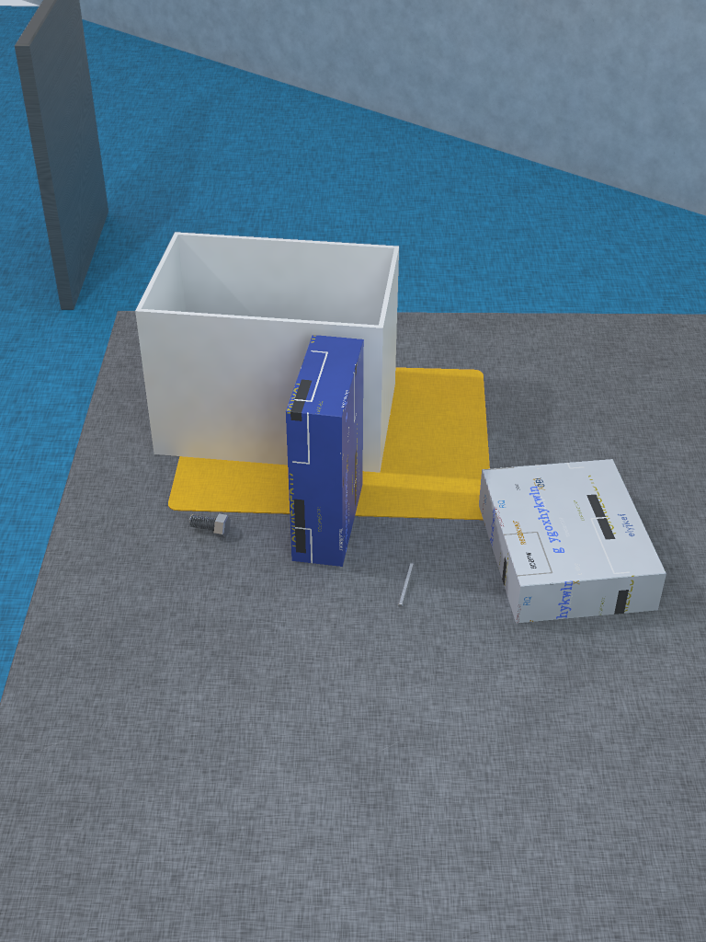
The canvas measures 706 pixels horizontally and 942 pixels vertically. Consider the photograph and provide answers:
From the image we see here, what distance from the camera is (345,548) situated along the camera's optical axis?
56.29 inches

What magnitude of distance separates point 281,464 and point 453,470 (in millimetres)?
224

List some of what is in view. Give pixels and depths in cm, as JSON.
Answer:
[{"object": "box", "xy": [325, 449], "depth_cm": 131.5}]

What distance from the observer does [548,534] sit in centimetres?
138.0

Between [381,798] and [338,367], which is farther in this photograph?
[338,367]

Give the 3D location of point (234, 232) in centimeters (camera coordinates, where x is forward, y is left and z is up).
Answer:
(392.7, 38.5, 77.8)

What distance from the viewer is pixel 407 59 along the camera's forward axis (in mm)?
4468

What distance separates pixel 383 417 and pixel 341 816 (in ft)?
1.843

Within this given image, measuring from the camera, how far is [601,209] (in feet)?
13.311

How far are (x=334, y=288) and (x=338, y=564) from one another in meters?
0.408

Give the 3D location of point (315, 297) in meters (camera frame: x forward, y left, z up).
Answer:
(1.634, 0.051, 0.235)

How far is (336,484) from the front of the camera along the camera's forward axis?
4.409 feet

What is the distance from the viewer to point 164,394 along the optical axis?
5.000 ft

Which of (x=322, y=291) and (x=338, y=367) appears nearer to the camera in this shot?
(x=338, y=367)

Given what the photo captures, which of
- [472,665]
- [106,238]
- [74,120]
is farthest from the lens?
[106,238]

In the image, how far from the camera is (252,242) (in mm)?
1592

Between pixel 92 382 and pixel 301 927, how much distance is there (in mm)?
2385

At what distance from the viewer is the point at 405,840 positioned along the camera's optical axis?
3.733 ft
